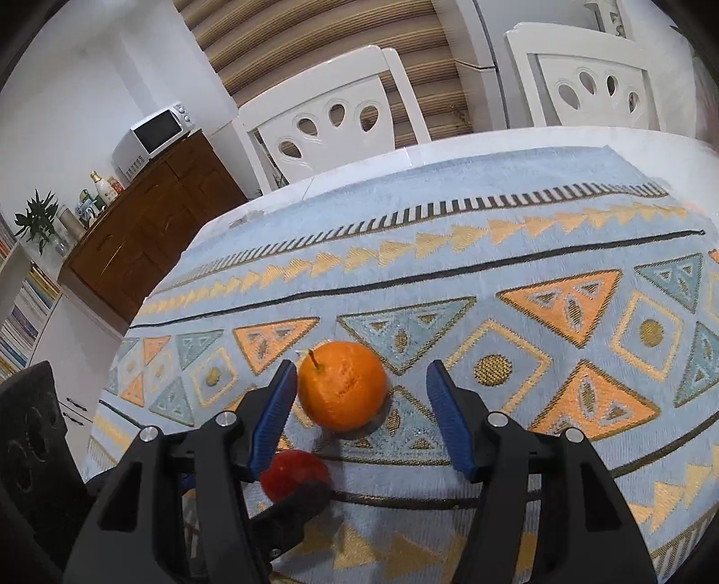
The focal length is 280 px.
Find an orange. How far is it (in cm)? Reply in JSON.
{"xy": [343, 384], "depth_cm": 11.7}
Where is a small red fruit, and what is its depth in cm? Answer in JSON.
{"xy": [293, 467], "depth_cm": 10.6}
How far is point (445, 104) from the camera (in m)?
1.199
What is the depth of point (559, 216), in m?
0.157
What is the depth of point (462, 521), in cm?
8.6
